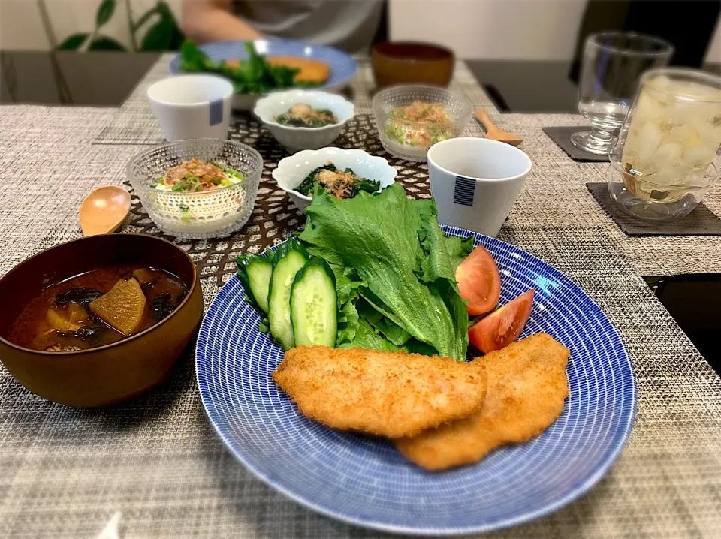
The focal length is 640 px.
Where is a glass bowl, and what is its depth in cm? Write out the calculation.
Location: (204, 203)
Edges: (131, 184), (257, 190)
Size in the image = sqrt((257 - 131)^2 + (190 - 184)^2) = 126 px
Real size ≈ 10.3 cm
Distance = focal length * real size / size in the image = 640 * 10.3 / 126 = 52.3 cm
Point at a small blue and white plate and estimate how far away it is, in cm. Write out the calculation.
Location: (282, 49)
Edges: (173, 58), (357, 66)
Size in the image = sqrt((357 - 173)^2 + (66 - 58)^2) = 184 px
Real size ≈ 23.9 cm
Distance = focal length * real size / size in the image = 640 * 23.9 / 184 = 83.1 cm
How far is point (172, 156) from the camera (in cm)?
57.8
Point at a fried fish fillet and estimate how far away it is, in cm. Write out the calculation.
Location: (379, 388)
Edges: (274, 379), (483, 395)
Size in the image = sqrt((483 - 274)^2 + (395 - 379)^2) = 210 px
Real size ≈ 11.9 cm
Distance = focal length * real size / size in the image = 640 * 11.9 / 210 = 36.3 cm
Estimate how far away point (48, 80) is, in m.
0.82
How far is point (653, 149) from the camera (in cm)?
53.9
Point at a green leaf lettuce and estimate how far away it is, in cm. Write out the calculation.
Location: (391, 272)
Edges: (322, 189), (459, 360)
Size in the image = sqrt((459 - 322)^2 + (360 - 189)^2) = 219 px
Real size ≈ 14.9 cm
Distance = focal length * real size / size in the image = 640 * 14.9 / 219 = 43.5 cm
